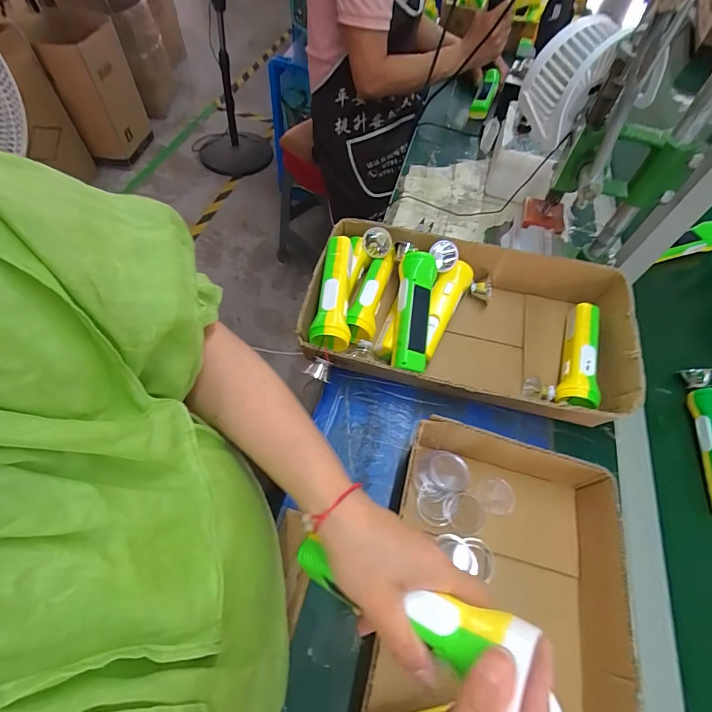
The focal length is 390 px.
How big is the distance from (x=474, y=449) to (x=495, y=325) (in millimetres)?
219

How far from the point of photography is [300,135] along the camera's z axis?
127.9 centimetres

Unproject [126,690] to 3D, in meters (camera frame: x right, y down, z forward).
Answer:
(-0.105, 0.154, 0.178)

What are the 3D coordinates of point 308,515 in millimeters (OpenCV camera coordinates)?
(-32, 109, 263)

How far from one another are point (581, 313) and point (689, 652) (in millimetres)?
911

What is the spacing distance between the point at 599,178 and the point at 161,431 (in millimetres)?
565

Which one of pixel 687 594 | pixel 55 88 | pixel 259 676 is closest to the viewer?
pixel 259 676

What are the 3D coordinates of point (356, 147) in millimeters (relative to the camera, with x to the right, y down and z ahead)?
(1, -575, 1064)

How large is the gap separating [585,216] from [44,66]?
2524 millimetres

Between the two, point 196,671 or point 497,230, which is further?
point 497,230

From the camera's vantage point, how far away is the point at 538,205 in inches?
25.30

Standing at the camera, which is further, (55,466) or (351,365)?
(351,365)

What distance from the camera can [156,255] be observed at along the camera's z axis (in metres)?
0.229

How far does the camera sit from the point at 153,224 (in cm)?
24.2

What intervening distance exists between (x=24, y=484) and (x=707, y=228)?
105.7cm

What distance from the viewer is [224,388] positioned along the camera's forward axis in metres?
0.306

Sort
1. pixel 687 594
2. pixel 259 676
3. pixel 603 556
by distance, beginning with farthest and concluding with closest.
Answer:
pixel 687 594
pixel 603 556
pixel 259 676

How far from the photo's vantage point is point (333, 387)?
53.8cm

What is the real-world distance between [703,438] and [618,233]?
32.2 centimetres

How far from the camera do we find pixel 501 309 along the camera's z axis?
2.011ft

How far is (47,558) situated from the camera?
0.520 ft

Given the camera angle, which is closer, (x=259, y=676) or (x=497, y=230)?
(x=259, y=676)

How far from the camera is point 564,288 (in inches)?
23.46
